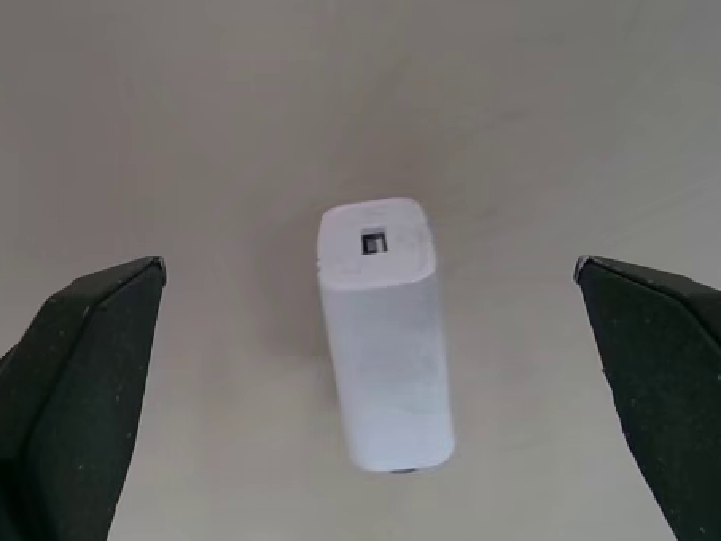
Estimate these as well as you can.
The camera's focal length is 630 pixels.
Ignore everything else; how wide is the small white boxy plastic charger located at (x=385, y=333) in meters? A rough figure will do. Tell me briefly.
0.02 meters, roughly.
What's the biggest dimension of the small white boxy plastic charger located at (x=385, y=333) in meters? A rough figure will do. Tell me briefly.
Maybe 0.05 meters.
Work out how far the small white boxy plastic charger located at (x=385, y=333) is from the camera's viewpoint. Report lengths in meters. A rough figure will do. Tell me briefly.
Depth: 0.11 meters.
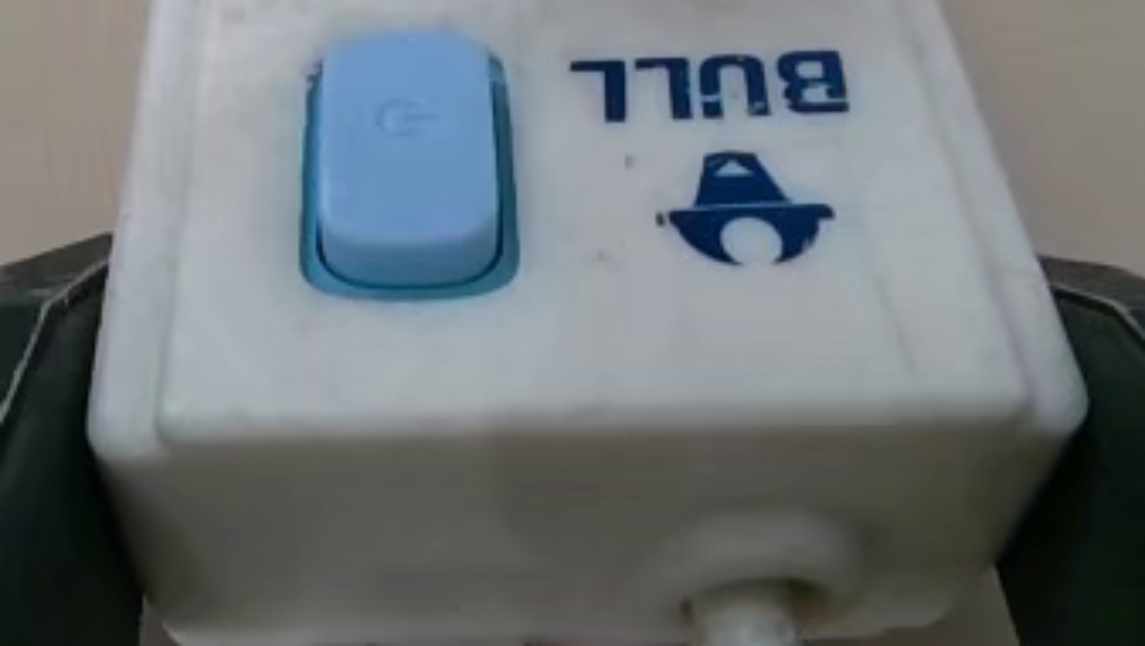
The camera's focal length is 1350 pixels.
Work out how far the switch located at (x=406, y=168) is from the camera's viewpoint. Report lengths in meters. A rough figure will do. Tell me briefly.
Depth: 0.08 meters.
